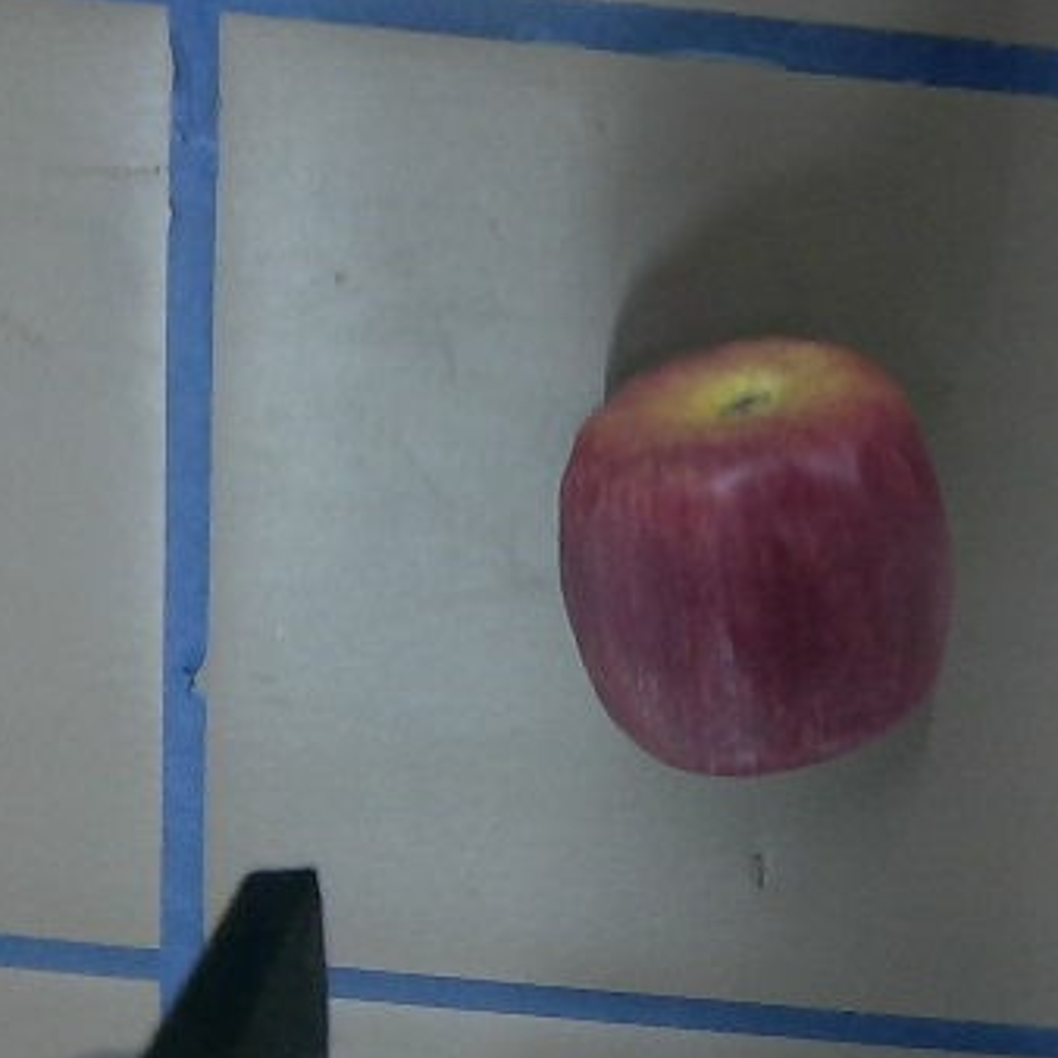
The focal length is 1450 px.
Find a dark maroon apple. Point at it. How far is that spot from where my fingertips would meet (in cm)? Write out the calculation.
Where the fingertips would meet: at (756, 892), depth ~ 16.0 cm
Dark maroon apple: at (749, 499), depth ~ 25.0 cm
Ahead = object depth - fingertip depth = 25.0 - 16.0 = 9.0 cm
Right of the fingertips ~ 0.6 cm
Down from the fingertips ~ -3.6 cm
Distance = sqrt(ahead**2 + right**2 + down**2) = sqrt(9.0**2 + 0.6**2 + (-3.6)**2) = 9.7 cm
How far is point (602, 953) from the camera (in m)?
0.36
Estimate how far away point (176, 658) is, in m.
0.33
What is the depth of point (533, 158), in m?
0.30
